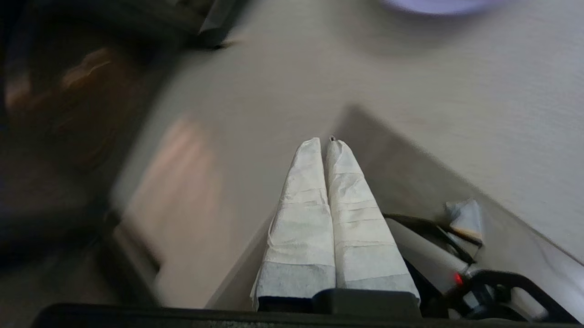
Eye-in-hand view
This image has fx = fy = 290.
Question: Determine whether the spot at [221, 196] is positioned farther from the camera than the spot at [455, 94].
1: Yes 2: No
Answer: 1

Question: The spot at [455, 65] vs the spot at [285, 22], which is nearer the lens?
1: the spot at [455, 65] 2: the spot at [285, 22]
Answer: 1

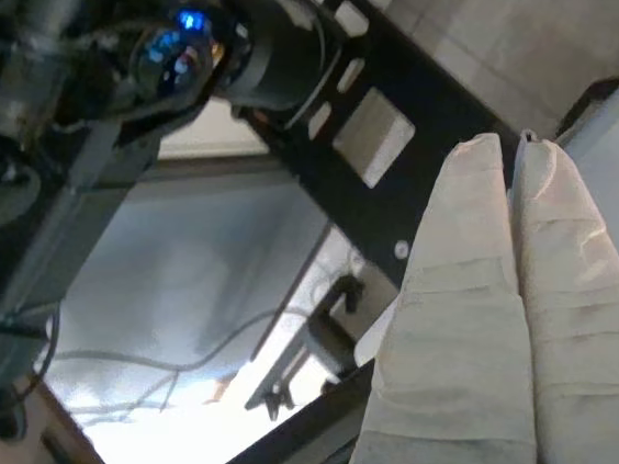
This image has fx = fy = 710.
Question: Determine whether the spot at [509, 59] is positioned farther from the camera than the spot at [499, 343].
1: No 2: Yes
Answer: 2

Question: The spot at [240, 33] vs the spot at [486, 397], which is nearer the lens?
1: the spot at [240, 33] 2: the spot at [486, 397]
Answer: 2

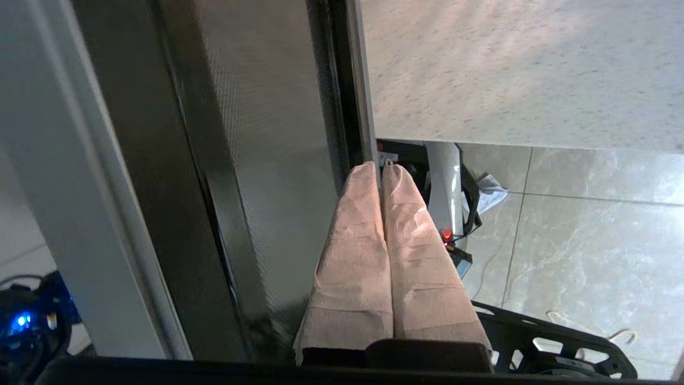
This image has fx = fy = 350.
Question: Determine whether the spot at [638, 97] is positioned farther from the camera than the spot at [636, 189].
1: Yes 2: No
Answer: 2

